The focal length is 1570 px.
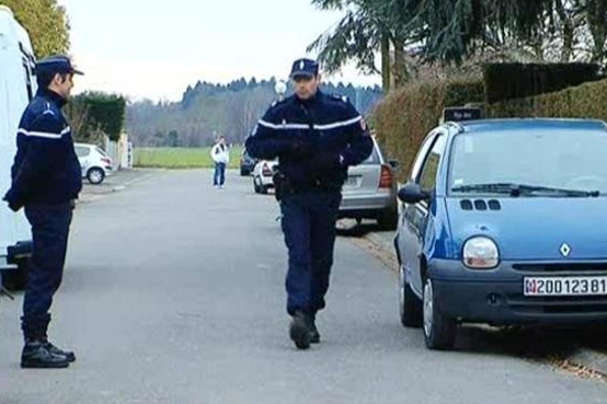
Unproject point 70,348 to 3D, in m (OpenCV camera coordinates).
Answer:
(-1.73, 1.09, 11.64)

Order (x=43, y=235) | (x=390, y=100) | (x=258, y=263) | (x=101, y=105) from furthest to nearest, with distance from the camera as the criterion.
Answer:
1. (x=101, y=105)
2. (x=390, y=100)
3. (x=258, y=263)
4. (x=43, y=235)

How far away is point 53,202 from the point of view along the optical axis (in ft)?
34.3

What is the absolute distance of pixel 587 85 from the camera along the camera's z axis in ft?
58.9

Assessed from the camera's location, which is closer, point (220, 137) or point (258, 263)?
point (258, 263)

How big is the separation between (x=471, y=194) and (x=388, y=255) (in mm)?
10112

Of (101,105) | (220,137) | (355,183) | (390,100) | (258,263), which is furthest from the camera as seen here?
(101,105)

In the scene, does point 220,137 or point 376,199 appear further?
point 220,137

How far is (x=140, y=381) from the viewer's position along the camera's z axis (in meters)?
9.93

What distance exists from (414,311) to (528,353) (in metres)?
1.44

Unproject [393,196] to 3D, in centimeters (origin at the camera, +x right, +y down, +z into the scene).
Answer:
(147, -9, 2547)

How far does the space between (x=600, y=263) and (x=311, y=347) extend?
226 centimetres

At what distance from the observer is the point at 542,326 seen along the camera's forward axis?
11.3 metres

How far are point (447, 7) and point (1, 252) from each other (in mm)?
7574

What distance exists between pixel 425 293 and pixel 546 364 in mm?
1035

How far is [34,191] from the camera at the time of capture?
34.1ft

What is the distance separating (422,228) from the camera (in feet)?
38.7

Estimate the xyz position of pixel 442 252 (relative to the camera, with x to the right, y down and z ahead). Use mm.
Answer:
(964, 351, 10914)

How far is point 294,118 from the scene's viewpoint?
11.6 meters

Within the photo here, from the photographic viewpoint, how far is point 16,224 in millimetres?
15786

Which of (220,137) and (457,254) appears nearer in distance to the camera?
(457,254)

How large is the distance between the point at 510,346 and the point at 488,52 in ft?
44.3

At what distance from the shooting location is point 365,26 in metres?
50.4
